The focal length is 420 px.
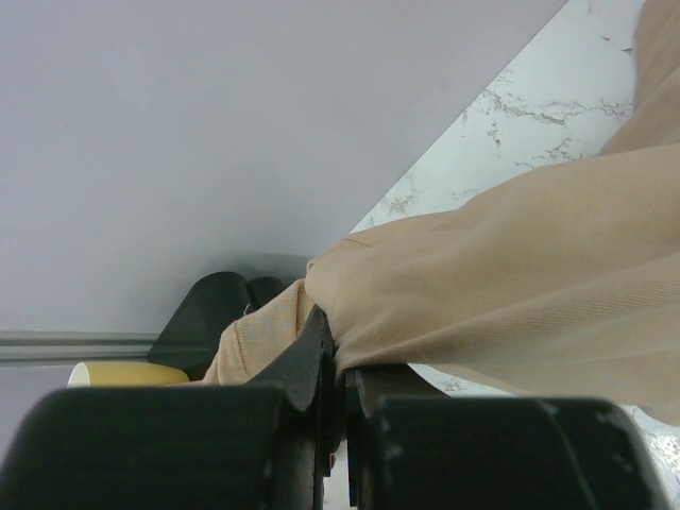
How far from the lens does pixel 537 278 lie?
138mm

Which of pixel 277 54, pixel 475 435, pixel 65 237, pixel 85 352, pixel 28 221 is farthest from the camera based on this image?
pixel 85 352

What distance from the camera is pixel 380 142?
0.470m

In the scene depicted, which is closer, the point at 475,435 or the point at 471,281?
the point at 475,435

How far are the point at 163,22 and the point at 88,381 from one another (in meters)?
0.315

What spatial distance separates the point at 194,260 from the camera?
1.644 ft

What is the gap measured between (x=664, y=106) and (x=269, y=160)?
13.32 inches

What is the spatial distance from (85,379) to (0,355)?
0.508 feet

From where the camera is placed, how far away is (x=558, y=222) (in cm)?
14.9

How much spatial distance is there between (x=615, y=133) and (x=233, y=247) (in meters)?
0.410

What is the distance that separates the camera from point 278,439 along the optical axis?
0.037 meters

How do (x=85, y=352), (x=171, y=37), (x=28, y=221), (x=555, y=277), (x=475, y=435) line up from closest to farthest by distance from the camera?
1. (x=475, y=435)
2. (x=555, y=277)
3. (x=171, y=37)
4. (x=28, y=221)
5. (x=85, y=352)

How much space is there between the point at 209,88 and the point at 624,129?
341 millimetres

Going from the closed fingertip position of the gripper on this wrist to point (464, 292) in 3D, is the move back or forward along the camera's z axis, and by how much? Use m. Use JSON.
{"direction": "back", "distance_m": 0.019}

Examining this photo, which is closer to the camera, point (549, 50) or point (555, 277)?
point (555, 277)

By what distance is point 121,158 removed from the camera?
0.359 metres

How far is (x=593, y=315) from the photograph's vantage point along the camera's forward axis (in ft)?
0.383

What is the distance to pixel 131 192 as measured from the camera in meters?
0.389

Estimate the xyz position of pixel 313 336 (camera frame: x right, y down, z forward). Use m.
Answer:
(-0.008, 0.020, 0.107)

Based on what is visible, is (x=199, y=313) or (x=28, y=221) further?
(x=199, y=313)

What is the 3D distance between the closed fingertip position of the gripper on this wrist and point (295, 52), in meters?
0.277

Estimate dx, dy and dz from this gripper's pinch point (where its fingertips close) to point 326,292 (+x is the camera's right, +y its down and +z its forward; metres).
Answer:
(-0.005, -0.007, -0.012)

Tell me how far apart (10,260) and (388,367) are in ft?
1.476

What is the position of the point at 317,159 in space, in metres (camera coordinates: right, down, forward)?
(-0.031, -0.105, 0.452)

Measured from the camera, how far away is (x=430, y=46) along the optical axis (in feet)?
1.300

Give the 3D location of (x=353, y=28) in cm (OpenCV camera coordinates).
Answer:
(0.6, -19.3, 35.0)

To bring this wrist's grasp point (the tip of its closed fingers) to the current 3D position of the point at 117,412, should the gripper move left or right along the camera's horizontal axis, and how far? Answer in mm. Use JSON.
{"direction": "left", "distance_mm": 16}
